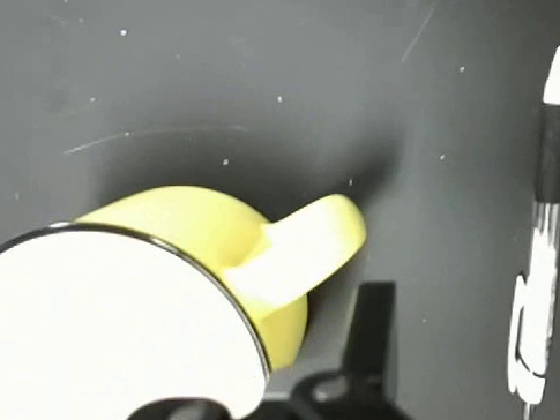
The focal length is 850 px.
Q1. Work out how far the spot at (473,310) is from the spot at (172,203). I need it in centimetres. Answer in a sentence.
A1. That's roughly 11.6cm.

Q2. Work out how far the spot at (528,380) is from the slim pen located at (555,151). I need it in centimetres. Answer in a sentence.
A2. That's roughly 8.9cm.

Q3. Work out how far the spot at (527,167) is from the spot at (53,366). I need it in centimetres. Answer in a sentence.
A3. That's roughly 16.6cm.

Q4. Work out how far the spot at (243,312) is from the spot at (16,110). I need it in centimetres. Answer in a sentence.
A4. That's roughly 14.1cm.

